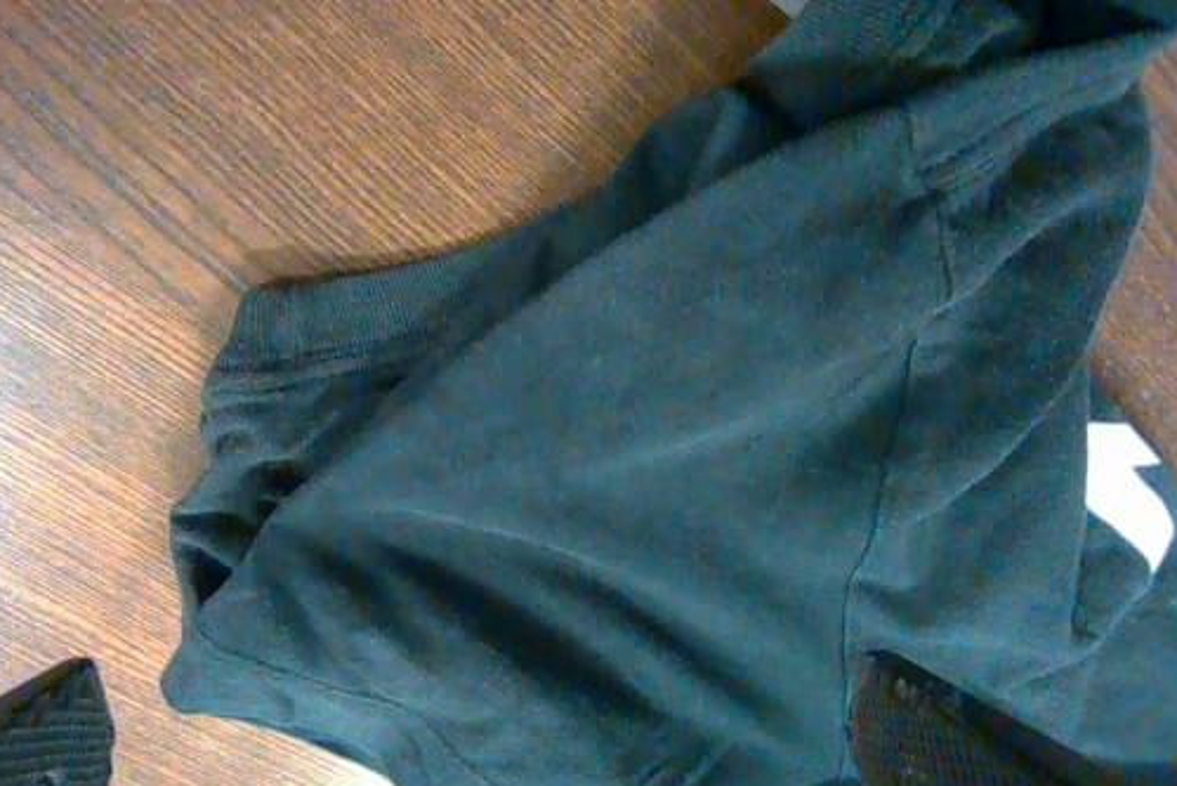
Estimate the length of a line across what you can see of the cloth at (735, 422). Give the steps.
Real span ≈ 24.8 cm
Opposite edges: (203, 428), (1088, 419)
Span in pixels = √((1088 - 203)² + (428 - 419)²) = 885 px
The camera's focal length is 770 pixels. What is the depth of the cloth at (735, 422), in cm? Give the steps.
Distance from the camera = focal length · real span / span in pixels = 770 · 24.8 / 885 = 21.6 cm
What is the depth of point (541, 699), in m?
0.227
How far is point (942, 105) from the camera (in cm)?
17.9
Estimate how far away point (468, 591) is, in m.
0.225
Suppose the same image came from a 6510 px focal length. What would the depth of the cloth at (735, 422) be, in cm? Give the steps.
Distance from the camera = focal length · real span / span in pixels = 6510 · 24.8 / 885 = 182.4 cm
